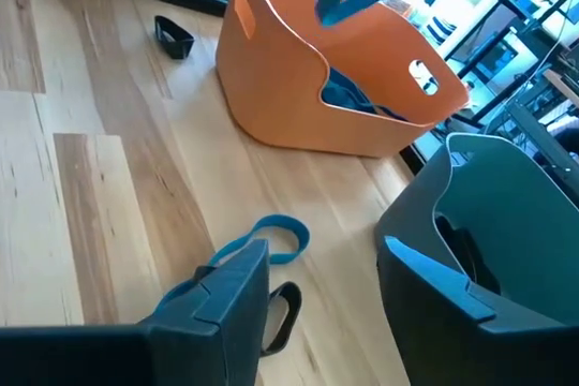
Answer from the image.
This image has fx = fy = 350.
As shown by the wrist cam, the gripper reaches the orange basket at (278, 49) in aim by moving up.
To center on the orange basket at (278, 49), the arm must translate left.
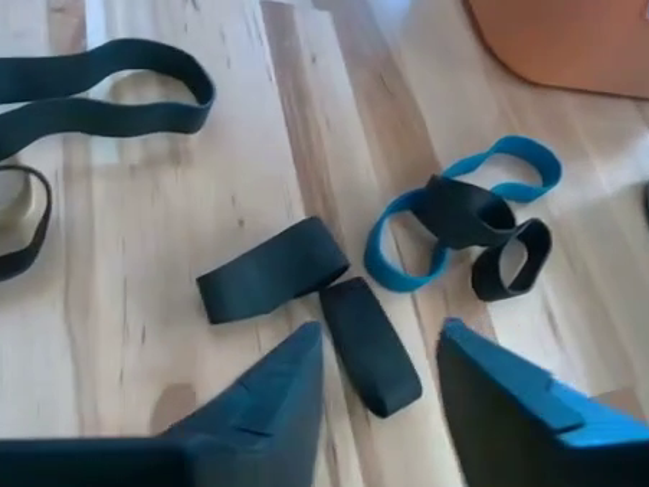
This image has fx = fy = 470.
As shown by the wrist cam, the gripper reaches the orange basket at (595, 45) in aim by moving up.
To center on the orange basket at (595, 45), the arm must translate right.
